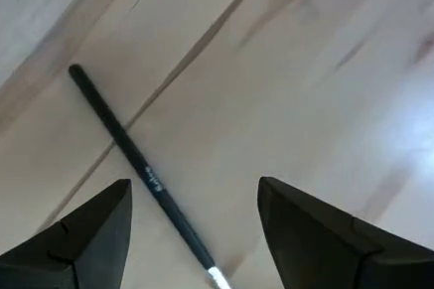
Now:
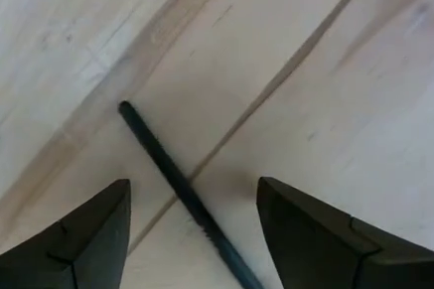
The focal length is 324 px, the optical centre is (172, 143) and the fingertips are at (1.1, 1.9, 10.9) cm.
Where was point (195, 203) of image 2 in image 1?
[133, 151]
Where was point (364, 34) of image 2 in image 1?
[260, 20]
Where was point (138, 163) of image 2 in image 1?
[82, 118]
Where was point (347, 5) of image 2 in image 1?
out of view
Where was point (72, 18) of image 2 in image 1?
out of view
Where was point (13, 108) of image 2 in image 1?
out of view
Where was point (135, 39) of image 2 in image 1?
[57, 20]
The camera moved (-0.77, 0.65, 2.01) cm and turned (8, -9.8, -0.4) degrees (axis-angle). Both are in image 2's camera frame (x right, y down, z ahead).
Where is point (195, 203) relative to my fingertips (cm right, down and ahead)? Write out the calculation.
Match in image 1: (133, 151)
Lens distortion: small
With the camera's turn undone = (133, 151) rotated by (-8, 9.8, 0.4) degrees = (188, 197)
Disparity in x = 188 - 195 = -7 px, too small to triangulate
Depth ~ 11.6 cm
Right of the camera = (x - centre x) * depth / focal length = (195 - 172) * 11.6 / 324 = 0.8 cm
Down from the camera = (y - centre y) * depth / focal length = (203 - 143) * 11.6 / 324 = 2.1 cm
From the fingertips = (right, down, depth) - fingertips = (0.8, 2.1, 11.6) - (1.1, 1.9, 10.9) = (-0.3, 0.2, 0.7) cm
Between the fingers? maybe
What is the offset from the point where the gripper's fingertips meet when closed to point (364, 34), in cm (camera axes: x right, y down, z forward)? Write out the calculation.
Match in image 1: (260, 20)
Lens distortion: small
With the camera's turn undone = (260, 20) rotated by (-8, 9.8, 0.4) degrees = (318, 64)
Disparity in x = 318 - 364 = -46 px
Pixels from centre = 318 - 172 = 146 px
Depth = (focal length * move right - pixels from centre * move ahead) / disparity = (324 * (-0.77) - 146 * 2.01) / (-46) = (-249.48 - 293.46) / (-46) = -542.94 / (-46) = 11.8 cm
Right of the camera = (x - centre x) * depth / focal length = (364 - 172) * 11.8 / 324 = 7.0 cm
Down from the camera = (y - centre y) * depth / focal length = (34 - 143) * 11.8 / 324 = -4.0 cm
From the fingertips = (right, down, depth) - fingertips = (7.0, -4.0, 11.8) - (1.1, 1.9, 10.9) = (5.9, -5.9, 0.9) cm
Between the fingers? no
